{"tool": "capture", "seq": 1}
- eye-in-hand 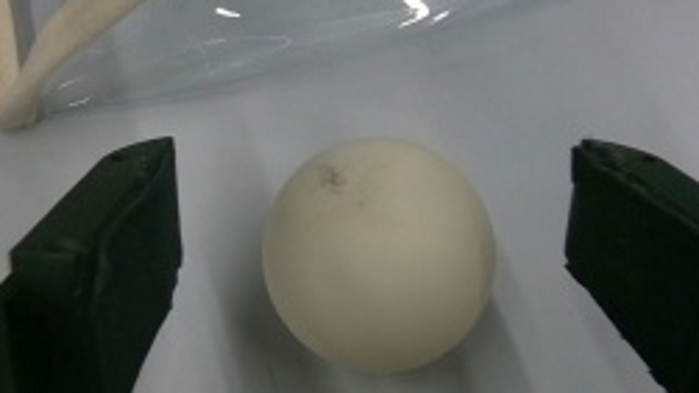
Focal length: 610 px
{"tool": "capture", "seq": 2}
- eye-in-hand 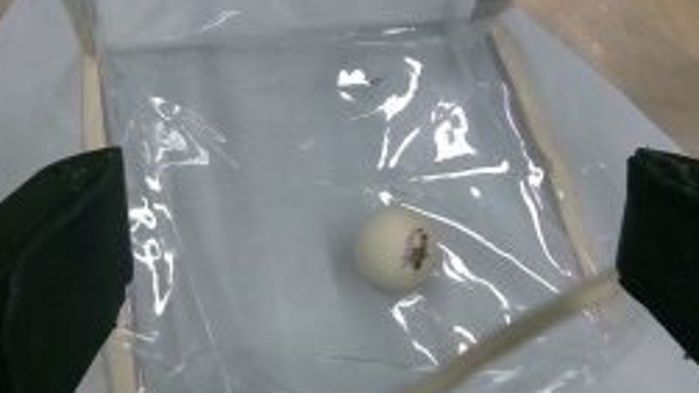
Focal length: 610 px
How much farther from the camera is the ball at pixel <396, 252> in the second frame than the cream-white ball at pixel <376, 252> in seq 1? 221 millimetres
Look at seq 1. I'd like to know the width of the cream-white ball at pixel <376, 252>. 37 millimetres
